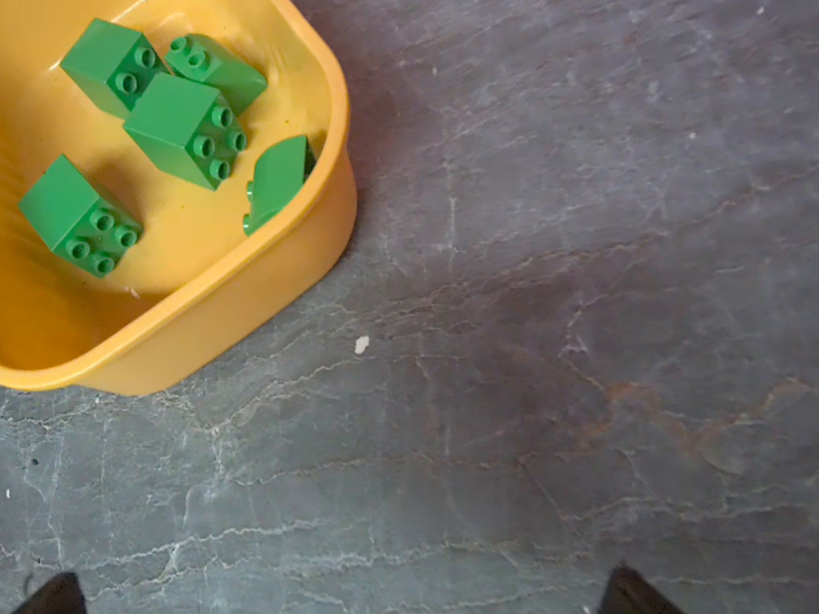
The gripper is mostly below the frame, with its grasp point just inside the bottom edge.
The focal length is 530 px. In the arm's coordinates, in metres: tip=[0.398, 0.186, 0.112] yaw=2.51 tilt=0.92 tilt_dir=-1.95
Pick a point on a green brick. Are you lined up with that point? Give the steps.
Green brick: at (85, 225)
Going straight down, the gripper lands at: (418, 581)
Offset right in the image ~ -0.134 m
Offset up in the image ~ 0.134 m
Image right, in the arm's axes = (cos(yaw), sin(yaw)) = (cos(2.51), sin(2.51)) = (-0.807, 0.590)
Image up, in the arm's axes = (-sin(yaw), cos(yaw)) = (-0.590, -0.807)
Move = offset right * image right + offset up * image up = -0.134 * (-0.807, 0.590) + 0.134 * (-0.590, -0.807) = (0.029, -0.187) m
Target = tip + move = (0.398, 0.186) + (0.029, -0.187) = (0.427, -0.001) m
Length of the move = sqrt(0.029**2 + (-0.187)**2) = 0.189 m
Lined up (within 0.02 m)? 0.189 >= 0.02, so no
